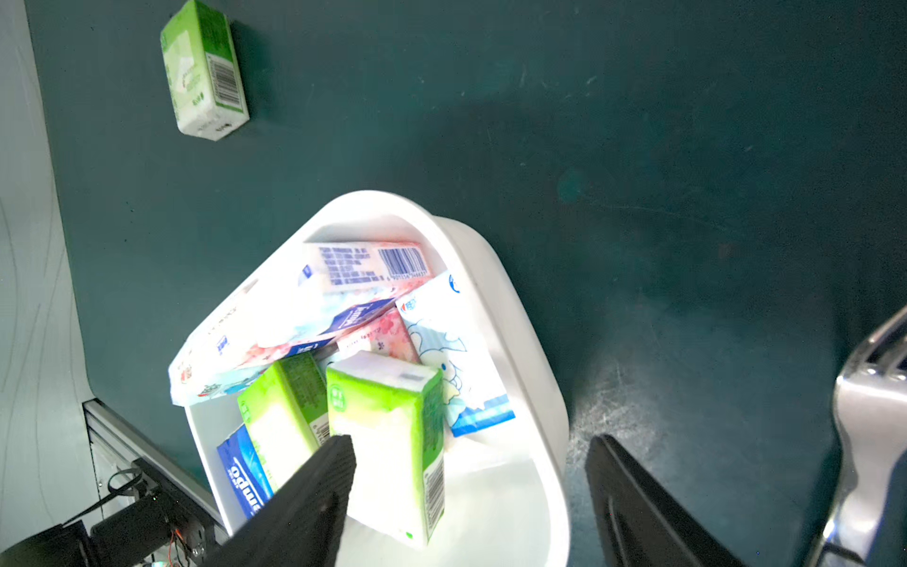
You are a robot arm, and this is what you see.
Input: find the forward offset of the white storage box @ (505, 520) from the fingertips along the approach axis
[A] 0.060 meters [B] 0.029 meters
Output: B
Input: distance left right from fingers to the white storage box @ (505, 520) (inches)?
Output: 0.7 inches to the right
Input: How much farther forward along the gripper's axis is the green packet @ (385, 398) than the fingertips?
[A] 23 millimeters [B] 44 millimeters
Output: B
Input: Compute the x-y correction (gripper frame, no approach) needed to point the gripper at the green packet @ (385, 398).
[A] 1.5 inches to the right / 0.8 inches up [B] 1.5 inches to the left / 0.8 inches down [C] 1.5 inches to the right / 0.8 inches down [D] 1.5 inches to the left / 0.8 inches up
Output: B
